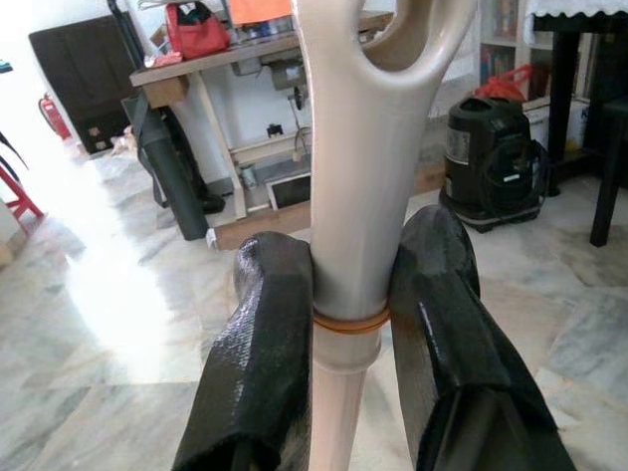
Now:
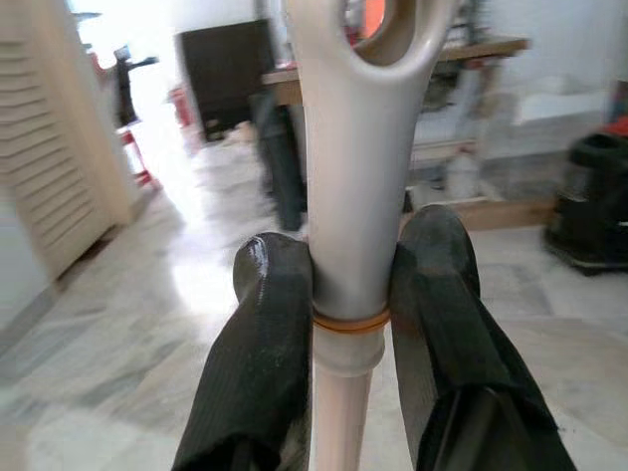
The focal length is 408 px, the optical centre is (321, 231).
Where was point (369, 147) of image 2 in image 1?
moved
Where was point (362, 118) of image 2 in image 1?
moved
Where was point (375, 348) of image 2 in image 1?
on the gripper
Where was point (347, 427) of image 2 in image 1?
moved
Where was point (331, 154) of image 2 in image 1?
moved
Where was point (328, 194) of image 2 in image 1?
moved
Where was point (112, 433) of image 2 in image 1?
out of view
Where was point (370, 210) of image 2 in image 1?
moved
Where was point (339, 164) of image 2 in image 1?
moved
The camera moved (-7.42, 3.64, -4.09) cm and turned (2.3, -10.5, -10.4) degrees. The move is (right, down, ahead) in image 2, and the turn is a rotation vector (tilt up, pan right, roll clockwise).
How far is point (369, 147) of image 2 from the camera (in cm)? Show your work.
Match in image 1: it moved, so can't triangulate
Depth by eye ≈ 7.3 cm
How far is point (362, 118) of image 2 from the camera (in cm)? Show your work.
Match in image 1: it moved, so can't triangulate
Depth by eye ≈ 6.9 cm
